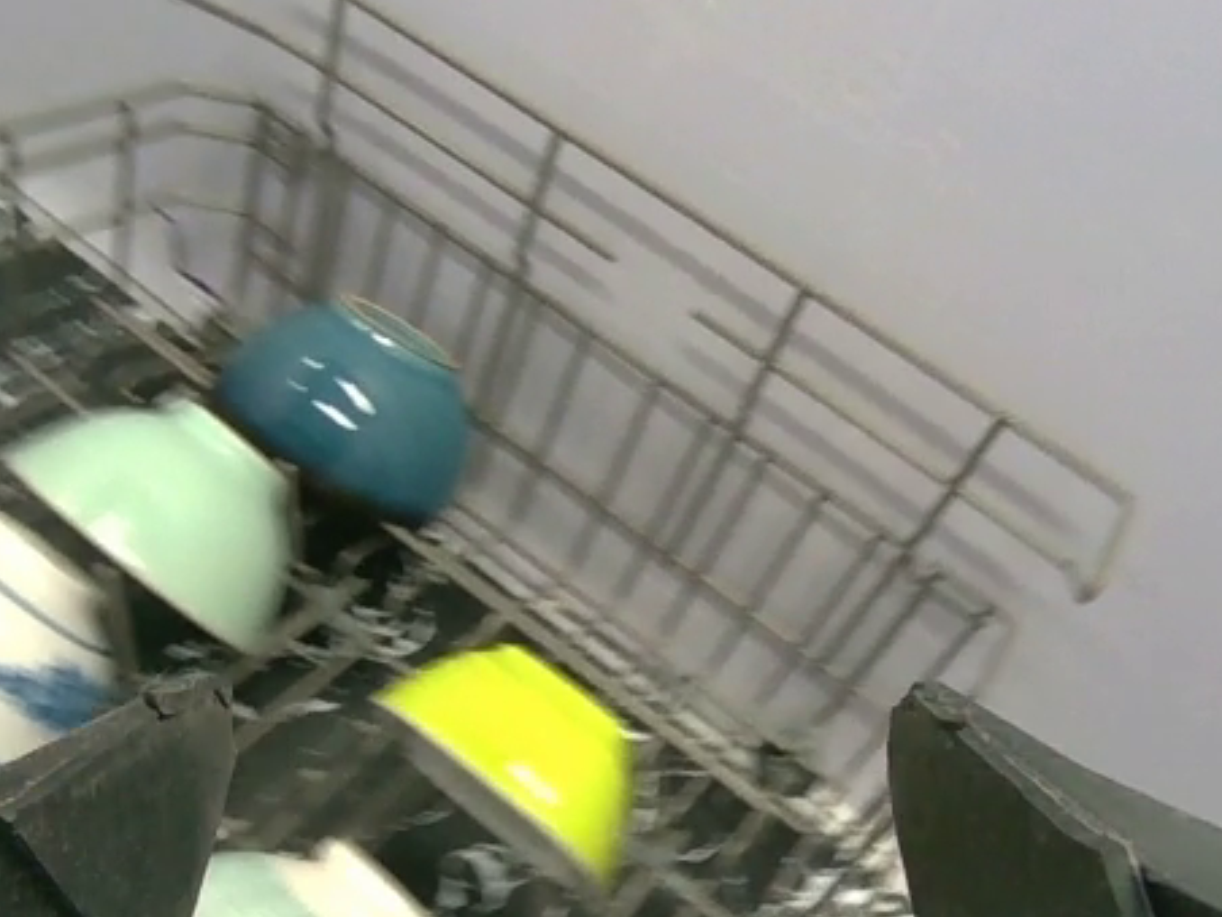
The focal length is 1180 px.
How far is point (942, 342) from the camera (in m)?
0.448
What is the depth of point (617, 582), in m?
0.587
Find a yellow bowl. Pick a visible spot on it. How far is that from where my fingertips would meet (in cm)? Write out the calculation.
Where the fingertips would meet: pixel (551, 705), depth ≈ 14.9 cm
Yellow bowl: pixel (520, 745), depth ≈ 38.9 cm
Forward = object depth - fingertip depth = 38.9 - 14.9 = 24.0 cm
Right of the fingertips ≈ -2.3 cm
Down from the fingertips ≈ 4.2 cm
Straight-line distance = √(forward² + right² + down²) = √(24.0² + (-2.3)² + 4.2²) = 24.5 cm
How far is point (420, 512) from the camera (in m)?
0.522
